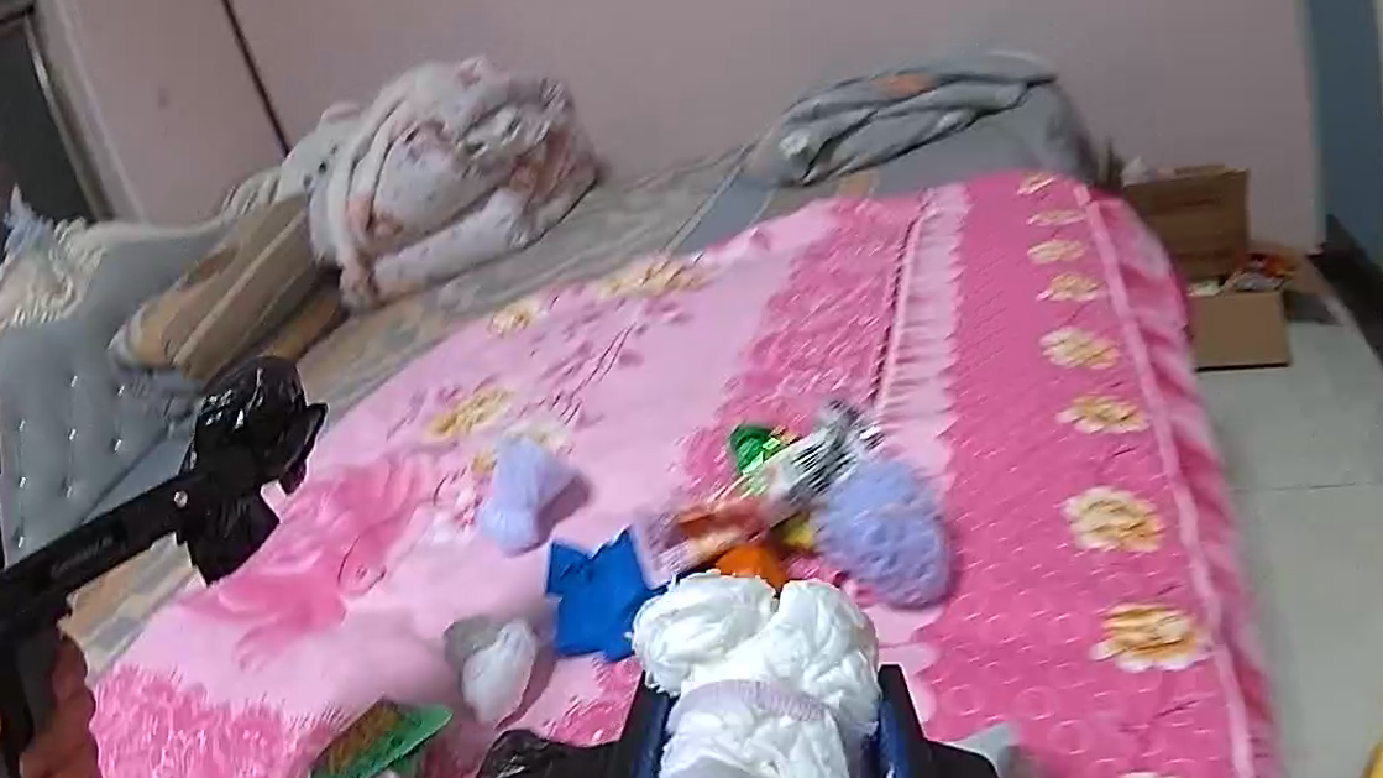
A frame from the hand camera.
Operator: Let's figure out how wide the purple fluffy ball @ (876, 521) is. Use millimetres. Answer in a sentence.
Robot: The real-world width of the purple fluffy ball @ (876, 521) is close to 73 millimetres.
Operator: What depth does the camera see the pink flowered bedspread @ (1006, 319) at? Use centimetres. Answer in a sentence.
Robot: From where the picture was taken, the pink flowered bedspread @ (1006, 319) is about 54.9 centimetres away.
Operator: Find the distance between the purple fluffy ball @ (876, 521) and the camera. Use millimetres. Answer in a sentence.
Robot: The purple fluffy ball @ (876, 521) lies at roughly 332 millimetres from the camera.
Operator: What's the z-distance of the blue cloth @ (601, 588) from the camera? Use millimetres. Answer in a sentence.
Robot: Seen from the camera, the blue cloth @ (601, 588) lies at a depth of 398 millimetres.
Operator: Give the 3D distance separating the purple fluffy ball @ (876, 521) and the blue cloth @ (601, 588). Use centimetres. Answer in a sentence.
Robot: The segment joining the purple fluffy ball @ (876, 521) and the blue cloth @ (601, 588) has a length of 15.8 centimetres.
